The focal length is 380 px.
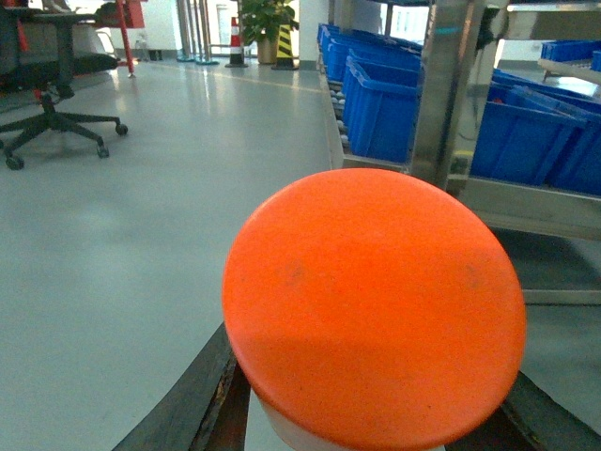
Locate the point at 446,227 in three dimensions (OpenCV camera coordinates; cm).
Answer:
(2.4, -0.1, 6.4)

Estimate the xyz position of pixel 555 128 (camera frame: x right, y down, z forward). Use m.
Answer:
(0.526, -0.224, 0.789)

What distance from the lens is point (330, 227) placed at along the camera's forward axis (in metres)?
0.06

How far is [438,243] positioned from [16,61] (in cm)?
203.8

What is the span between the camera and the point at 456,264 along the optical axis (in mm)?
62

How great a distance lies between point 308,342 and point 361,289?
12mm

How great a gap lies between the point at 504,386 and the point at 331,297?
3.2 cm

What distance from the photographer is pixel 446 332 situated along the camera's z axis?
6.1cm

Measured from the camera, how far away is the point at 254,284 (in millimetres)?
64

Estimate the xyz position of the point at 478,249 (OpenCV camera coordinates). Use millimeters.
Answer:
(29, 3, 63)

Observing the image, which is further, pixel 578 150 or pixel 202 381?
pixel 578 150

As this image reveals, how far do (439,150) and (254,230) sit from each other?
71.2 centimetres

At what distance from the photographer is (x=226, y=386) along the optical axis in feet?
0.22

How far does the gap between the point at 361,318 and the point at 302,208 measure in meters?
0.02

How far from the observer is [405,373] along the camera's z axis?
0.06 m

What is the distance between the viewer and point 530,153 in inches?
32.39

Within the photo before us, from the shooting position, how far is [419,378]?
0.06 metres

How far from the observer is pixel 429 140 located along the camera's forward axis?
2.298 feet

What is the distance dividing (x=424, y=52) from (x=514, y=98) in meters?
0.53

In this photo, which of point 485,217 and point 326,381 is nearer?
point 326,381

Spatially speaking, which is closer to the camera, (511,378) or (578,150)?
(511,378)
